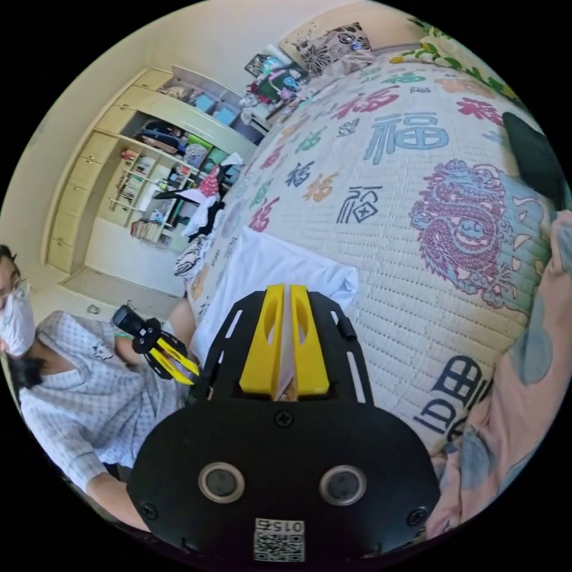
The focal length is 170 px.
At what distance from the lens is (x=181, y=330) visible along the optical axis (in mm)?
516

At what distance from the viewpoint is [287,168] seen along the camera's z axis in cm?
31.5

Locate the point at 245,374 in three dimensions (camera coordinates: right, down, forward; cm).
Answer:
(-1.7, 3.4, 6.3)

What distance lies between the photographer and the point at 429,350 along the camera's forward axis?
0.282 ft

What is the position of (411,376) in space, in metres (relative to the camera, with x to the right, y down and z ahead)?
(0.087, 0.060, 0.089)

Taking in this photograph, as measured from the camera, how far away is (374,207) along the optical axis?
145 millimetres

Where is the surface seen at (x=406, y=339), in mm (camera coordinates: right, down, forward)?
(86, 35, 100)

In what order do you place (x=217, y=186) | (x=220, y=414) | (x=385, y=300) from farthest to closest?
(x=217, y=186), (x=385, y=300), (x=220, y=414)

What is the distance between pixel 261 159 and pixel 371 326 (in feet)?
2.176

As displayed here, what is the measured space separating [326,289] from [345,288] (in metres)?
0.018

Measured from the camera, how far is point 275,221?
0.900 ft

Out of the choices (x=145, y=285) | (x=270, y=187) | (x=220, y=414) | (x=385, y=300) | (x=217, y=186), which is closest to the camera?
(x=220, y=414)

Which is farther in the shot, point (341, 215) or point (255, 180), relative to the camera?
point (255, 180)

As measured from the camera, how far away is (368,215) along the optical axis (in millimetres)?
149

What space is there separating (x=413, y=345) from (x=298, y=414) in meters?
0.099

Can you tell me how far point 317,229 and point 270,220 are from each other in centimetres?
12.7

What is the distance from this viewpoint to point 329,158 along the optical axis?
0.723 ft

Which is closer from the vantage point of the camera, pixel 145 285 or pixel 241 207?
pixel 241 207

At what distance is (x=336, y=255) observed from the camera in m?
0.167

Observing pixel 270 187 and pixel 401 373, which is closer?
pixel 401 373

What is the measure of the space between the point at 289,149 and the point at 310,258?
0.389 metres

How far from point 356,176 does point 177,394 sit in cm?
62.8

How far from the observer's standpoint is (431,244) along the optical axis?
99 millimetres
